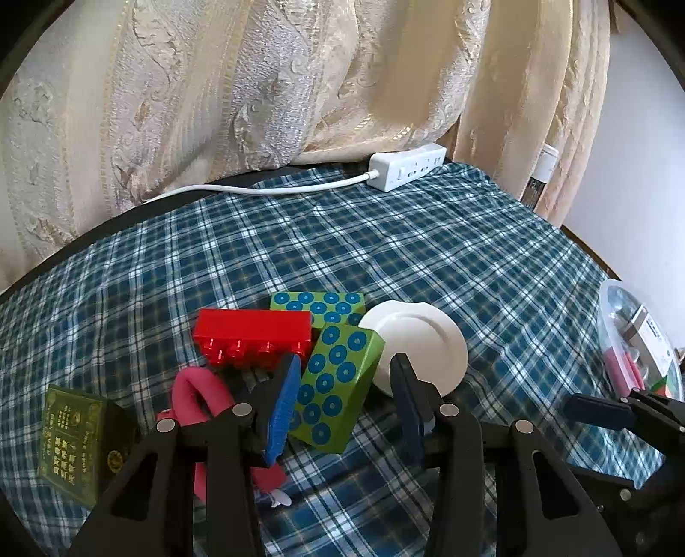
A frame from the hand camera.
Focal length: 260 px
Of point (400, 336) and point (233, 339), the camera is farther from point (400, 336).
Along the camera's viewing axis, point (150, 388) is 12.2 cm out.
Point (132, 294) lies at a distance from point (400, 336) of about 20.9 cm.
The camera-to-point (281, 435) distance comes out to 7.6 cm.
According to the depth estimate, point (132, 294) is 16.8 cm from the camera.
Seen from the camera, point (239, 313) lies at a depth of 13.4 cm.
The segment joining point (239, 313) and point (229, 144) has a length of 23.2 cm.
